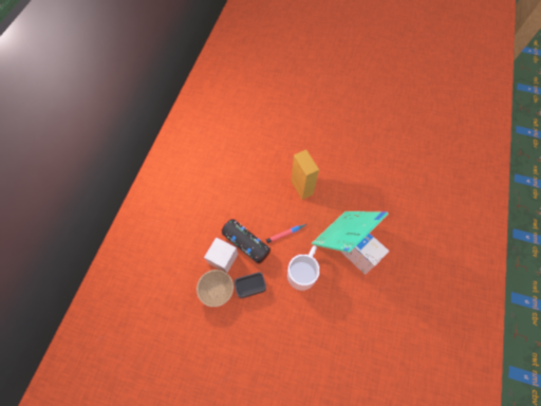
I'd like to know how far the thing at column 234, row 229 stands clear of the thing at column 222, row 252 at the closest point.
9 millimeters
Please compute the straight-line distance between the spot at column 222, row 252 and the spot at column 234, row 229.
66 millimeters
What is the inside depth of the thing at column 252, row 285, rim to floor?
27 millimeters
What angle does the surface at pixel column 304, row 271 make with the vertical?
89°
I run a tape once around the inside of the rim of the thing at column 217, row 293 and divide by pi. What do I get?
84 millimeters
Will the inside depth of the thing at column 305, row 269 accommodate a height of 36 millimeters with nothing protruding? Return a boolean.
true
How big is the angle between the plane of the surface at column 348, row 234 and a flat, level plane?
60°
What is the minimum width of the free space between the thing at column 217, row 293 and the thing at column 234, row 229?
70 millimeters
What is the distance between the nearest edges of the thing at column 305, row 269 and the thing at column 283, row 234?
70 millimeters
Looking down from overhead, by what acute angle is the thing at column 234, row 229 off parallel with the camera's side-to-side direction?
40°
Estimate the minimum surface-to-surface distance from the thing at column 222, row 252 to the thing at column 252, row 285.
33 millimeters
